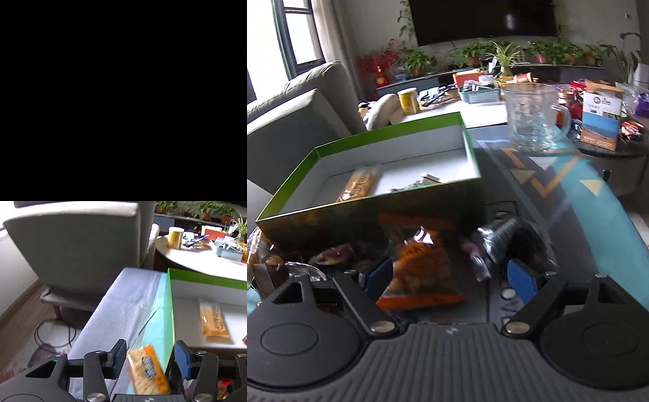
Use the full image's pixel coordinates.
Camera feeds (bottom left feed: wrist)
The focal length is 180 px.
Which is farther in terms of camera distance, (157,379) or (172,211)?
(172,211)

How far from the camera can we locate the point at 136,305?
1.222 ft

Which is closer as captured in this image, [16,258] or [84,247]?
[84,247]

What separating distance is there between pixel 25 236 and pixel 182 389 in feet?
2.438

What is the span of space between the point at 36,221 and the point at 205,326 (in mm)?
627

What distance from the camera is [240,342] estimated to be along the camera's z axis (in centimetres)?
28.0

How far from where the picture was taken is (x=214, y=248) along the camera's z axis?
3.143 ft

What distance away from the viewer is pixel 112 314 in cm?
34.7

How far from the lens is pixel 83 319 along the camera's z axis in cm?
111.6

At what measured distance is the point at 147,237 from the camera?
70.3 cm

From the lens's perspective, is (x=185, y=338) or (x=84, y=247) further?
(x=84, y=247)

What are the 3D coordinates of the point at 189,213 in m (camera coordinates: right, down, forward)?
(0.885, -1.219, 2.208)

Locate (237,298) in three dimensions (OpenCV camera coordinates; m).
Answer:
(0.259, -0.006, 0.364)

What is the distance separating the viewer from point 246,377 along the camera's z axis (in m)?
0.063

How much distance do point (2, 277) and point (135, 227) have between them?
927mm

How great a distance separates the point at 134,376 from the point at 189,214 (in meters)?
2.548

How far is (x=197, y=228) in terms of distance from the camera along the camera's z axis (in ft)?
7.002

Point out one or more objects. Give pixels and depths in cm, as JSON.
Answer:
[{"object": "bench", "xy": [125, 304], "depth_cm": 37.6}, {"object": "green box", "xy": [223, 282], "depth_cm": 35.3}, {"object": "long orange snack packet", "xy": [213, 319], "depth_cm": 31.4}, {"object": "yellow cracker packet", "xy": [148, 367], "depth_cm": 19.8}]
